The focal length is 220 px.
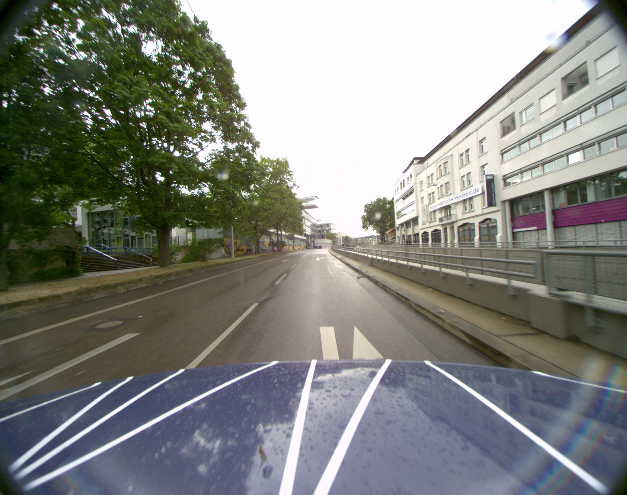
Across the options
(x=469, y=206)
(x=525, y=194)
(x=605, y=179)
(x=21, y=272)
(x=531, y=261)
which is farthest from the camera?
(x=469, y=206)

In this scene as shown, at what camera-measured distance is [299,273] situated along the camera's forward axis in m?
13.0

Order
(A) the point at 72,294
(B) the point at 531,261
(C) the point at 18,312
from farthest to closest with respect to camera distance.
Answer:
1. (B) the point at 531,261
2. (A) the point at 72,294
3. (C) the point at 18,312

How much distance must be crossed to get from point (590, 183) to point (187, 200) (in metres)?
34.8

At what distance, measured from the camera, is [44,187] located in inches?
325

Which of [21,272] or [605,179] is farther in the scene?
[605,179]

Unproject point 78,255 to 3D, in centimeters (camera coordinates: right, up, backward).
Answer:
(-1699, -40, -1587)

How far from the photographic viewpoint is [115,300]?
7783 millimetres

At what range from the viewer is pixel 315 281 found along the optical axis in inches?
391

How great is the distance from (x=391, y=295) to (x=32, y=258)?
2088 cm

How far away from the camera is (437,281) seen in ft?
19.2

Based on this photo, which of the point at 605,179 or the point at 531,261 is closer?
the point at 531,261

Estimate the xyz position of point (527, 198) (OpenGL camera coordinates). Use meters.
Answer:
(25.02, 6.02, -25.89)

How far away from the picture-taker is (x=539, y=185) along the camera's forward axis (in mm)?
21947

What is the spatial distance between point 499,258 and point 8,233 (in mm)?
22585

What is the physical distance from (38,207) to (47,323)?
464cm

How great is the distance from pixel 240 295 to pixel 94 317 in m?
3.73

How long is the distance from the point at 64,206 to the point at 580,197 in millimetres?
34663

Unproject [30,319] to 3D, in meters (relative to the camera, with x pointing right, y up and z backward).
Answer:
(-7.46, -1.83, -5.78)

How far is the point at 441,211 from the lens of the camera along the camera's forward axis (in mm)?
38595

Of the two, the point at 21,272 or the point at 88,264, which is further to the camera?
the point at 88,264

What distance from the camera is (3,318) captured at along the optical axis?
18.1 feet

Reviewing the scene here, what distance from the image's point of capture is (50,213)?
29.0 ft
